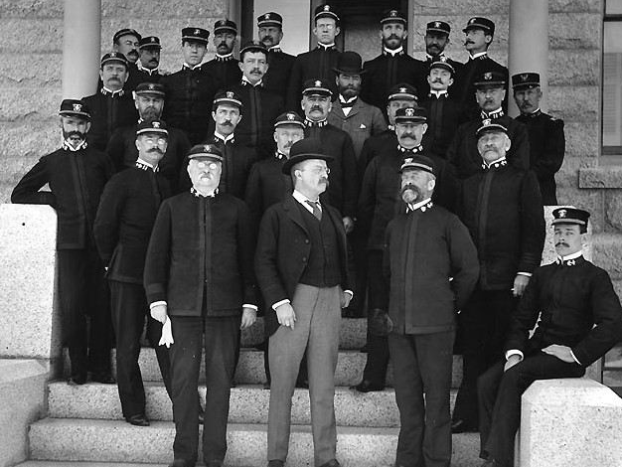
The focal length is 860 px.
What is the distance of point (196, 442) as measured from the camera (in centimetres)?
554

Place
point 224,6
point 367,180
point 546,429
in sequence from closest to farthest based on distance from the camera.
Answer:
point 546,429, point 367,180, point 224,6

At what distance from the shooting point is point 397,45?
7478 mm

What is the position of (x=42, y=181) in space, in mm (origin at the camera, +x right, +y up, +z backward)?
(-2071, 402, -6621)

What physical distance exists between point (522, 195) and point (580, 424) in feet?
5.65

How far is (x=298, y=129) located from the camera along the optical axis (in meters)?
6.29

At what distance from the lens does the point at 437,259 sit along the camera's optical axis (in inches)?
217

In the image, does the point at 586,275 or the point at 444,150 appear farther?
the point at 444,150

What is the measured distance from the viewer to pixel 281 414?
216 inches

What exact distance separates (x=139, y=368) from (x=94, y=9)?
375 centimetres

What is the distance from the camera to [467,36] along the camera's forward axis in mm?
7444

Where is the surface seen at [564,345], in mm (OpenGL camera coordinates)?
(1584, -698, -5341)

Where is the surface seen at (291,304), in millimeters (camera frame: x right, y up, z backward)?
(-126, -463, -5584)

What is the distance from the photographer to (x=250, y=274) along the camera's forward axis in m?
5.68

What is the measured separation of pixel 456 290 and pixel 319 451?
1357mm

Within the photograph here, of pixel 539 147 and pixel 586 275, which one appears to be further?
pixel 539 147

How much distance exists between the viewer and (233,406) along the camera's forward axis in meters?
6.07

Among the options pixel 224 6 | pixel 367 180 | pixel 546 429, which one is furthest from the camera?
pixel 224 6

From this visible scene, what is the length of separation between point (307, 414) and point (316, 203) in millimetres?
1500

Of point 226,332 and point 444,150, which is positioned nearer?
point 226,332

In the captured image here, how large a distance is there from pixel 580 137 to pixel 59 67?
217 inches

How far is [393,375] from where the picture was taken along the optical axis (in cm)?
556

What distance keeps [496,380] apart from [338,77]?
9.77ft
